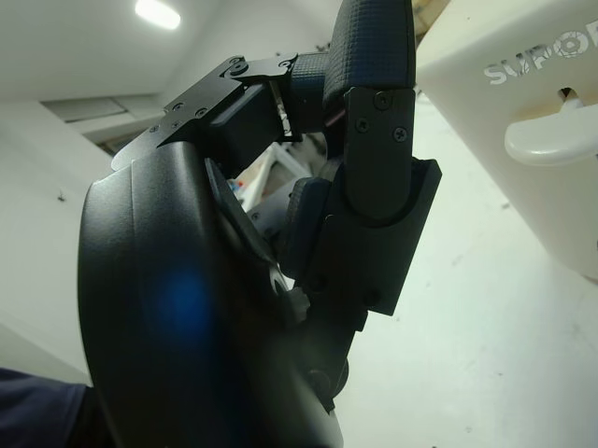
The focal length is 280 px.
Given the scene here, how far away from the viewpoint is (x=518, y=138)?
0.330 feet

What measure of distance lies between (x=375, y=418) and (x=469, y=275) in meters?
0.137

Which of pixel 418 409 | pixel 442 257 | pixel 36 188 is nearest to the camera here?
pixel 418 409

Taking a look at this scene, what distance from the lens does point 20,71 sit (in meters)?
2.437

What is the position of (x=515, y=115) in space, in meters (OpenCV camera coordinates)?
(0.089, -0.040, 0.109)

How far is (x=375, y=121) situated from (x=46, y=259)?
119.30 inches

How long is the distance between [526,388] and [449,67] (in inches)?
7.15

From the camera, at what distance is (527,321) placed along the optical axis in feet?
0.586

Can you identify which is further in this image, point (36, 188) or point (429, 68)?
point (36, 188)

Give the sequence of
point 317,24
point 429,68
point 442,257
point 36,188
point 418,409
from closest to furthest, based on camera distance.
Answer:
point 429,68
point 418,409
point 442,257
point 36,188
point 317,24

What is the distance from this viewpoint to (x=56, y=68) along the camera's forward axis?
8.809 ft

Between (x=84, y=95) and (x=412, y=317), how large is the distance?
4.226m

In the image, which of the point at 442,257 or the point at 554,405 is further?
the point at 442,257

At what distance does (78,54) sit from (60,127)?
0.754 m

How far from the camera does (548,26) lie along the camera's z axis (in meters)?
0.080

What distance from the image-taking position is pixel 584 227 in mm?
133

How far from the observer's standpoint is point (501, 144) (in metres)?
0.125

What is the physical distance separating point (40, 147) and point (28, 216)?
2.450ft

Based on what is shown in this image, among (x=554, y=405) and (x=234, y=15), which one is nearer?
(x=554, y=405)

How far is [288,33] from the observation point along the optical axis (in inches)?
137.56

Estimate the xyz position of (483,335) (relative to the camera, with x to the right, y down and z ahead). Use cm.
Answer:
(13.4, 8.3, 19.3)

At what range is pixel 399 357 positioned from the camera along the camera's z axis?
231 millimetres

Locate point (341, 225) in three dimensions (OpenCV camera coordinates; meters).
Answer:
(0.013, 0.002, 0.075)
